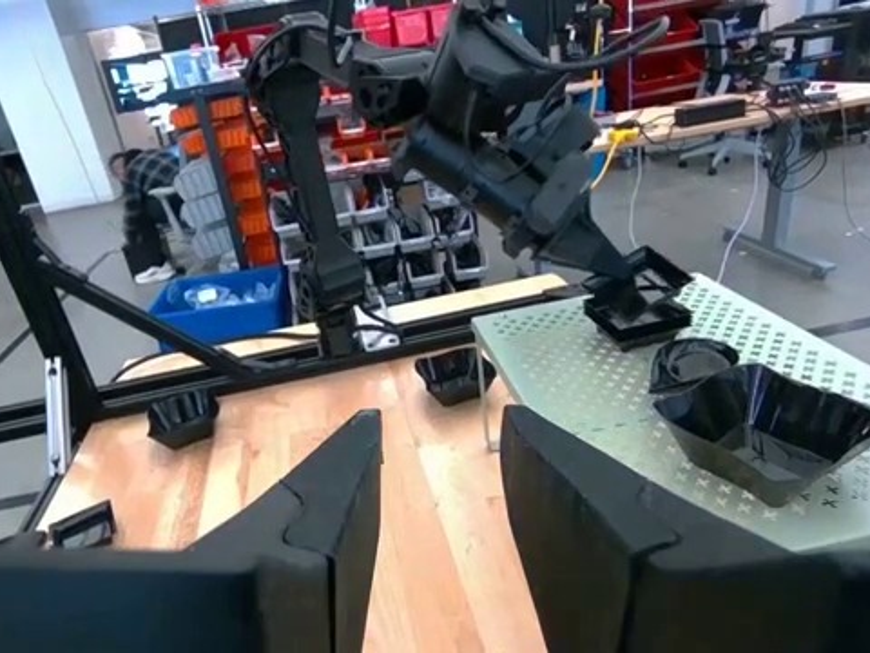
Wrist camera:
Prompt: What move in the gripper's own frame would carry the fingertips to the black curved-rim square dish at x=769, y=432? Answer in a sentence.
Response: The move is 22.5 cm to the right, 12.6 cm down and 21.1 cm forward.

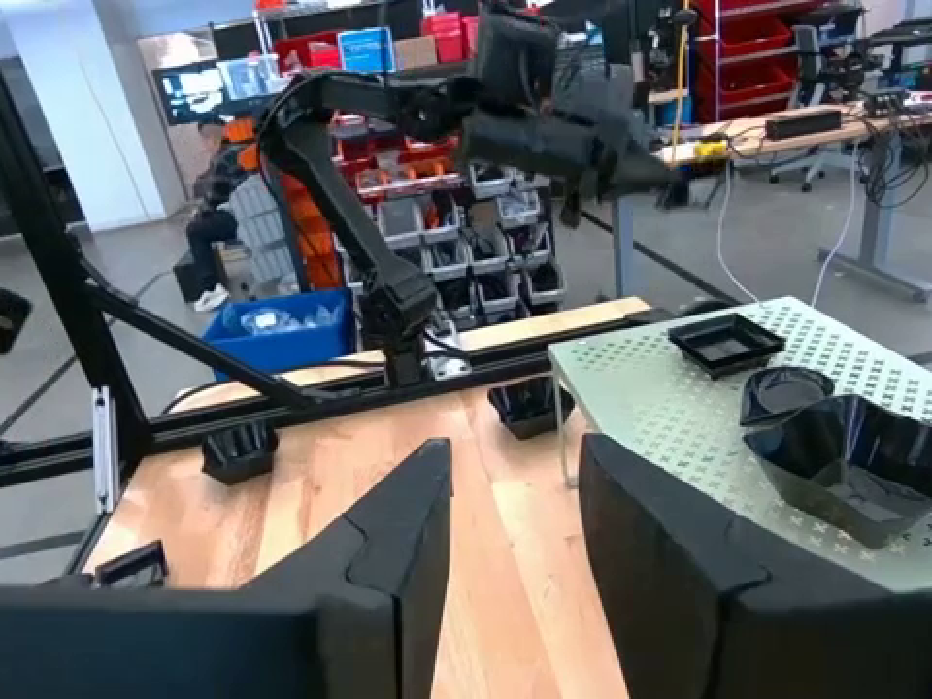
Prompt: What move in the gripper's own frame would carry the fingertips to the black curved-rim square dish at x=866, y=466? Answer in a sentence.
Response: The move is 22.5 cm to the right, 12.8 cm down and 21.1 cm forward.

